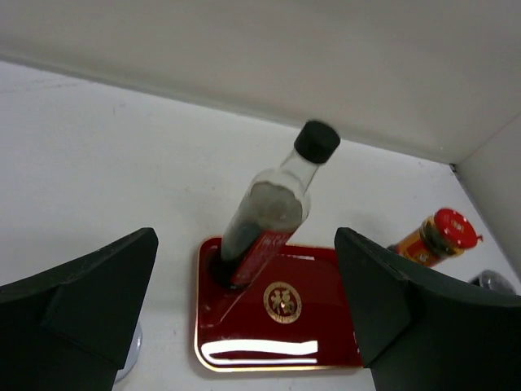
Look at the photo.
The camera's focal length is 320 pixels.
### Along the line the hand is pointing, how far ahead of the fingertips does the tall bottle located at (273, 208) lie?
Approx. 0.095 metres

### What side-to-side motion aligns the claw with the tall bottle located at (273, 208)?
Right 0.022 metres

